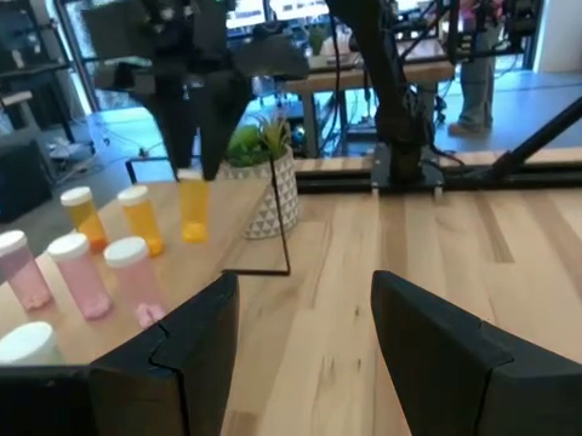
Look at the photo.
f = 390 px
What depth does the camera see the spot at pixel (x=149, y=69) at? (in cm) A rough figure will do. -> Roughly 29 centimeters
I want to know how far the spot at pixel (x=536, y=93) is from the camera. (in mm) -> Roughly 3835 millimeters
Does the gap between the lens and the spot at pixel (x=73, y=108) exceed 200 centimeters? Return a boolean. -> True
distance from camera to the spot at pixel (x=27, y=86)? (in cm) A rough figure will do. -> Roughly 339 centimeters
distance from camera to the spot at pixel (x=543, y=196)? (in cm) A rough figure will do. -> Roughly 65 centimeters
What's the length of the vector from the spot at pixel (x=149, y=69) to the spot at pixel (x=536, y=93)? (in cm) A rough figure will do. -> Roughly 442 centimeters
